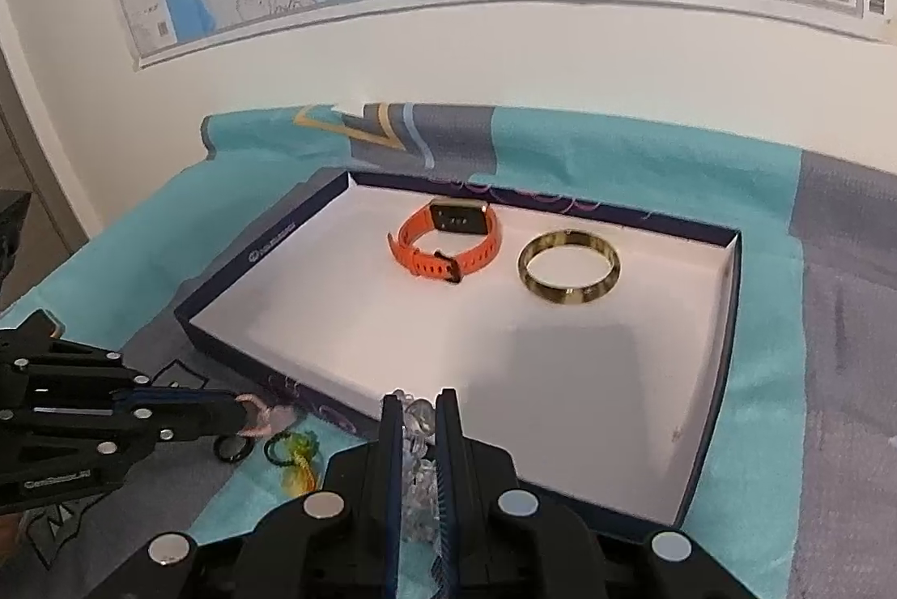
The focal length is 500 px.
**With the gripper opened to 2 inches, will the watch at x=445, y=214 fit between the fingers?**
No.

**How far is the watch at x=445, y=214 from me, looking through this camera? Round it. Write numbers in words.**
Thirteen inches.

